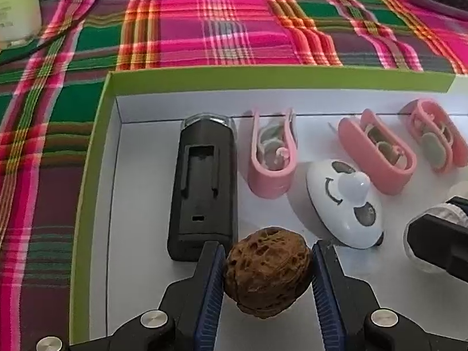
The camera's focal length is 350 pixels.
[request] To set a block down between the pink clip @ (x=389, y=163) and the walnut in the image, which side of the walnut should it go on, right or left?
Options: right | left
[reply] right
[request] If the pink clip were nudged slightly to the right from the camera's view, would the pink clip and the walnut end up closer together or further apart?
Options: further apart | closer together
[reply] further apart
